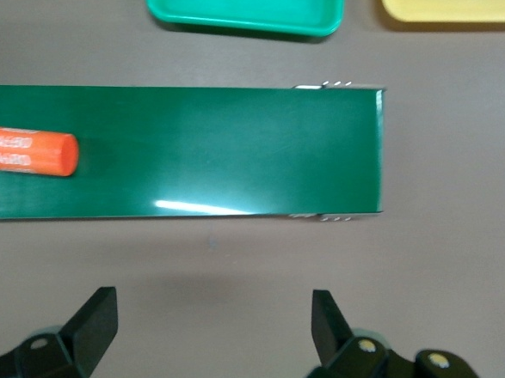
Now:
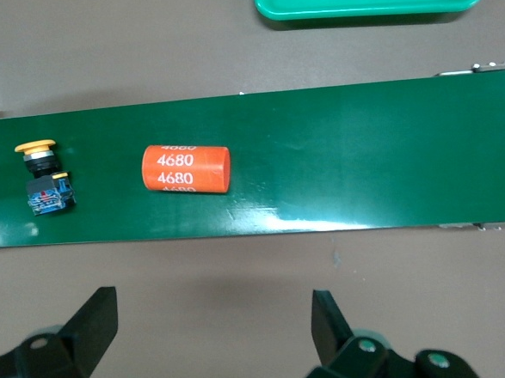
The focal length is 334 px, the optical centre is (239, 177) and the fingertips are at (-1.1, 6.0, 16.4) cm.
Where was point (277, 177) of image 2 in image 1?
[121, 165]
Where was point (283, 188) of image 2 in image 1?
[126, 175]
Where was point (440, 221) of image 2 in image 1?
[279, 210]
